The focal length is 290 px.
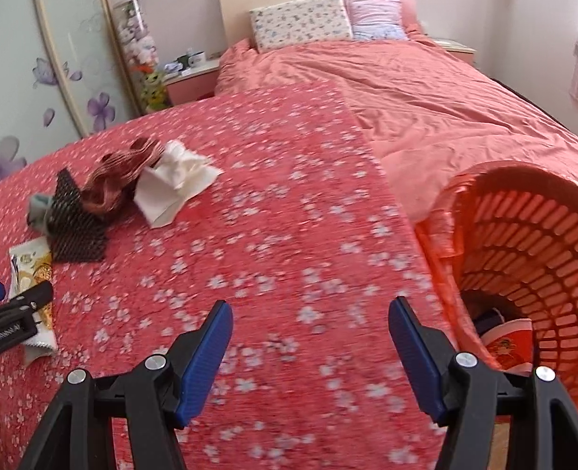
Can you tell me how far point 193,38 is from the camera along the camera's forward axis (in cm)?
168.6

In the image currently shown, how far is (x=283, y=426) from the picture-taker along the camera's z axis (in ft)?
0.392

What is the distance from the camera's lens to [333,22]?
152.8 cm

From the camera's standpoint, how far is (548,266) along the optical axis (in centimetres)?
26.3

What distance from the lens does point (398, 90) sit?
977 mm

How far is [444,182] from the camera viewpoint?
564mm

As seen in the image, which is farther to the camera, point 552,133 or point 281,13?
point 281,13

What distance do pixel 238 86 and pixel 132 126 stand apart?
35.62 inches

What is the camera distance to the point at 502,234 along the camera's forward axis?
0.945 feet

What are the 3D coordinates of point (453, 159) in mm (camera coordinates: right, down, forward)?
(398, -185, 610)

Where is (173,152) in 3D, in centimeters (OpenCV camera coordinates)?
(-9.8, -6.9, 22.5)

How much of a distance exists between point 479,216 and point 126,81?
239.6 cm

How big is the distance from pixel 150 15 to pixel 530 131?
2.355 meters

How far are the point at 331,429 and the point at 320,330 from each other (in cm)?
5.5

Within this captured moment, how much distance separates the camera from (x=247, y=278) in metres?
0.181

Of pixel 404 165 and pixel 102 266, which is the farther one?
pixel 404 165

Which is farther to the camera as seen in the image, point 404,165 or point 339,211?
point 404,165
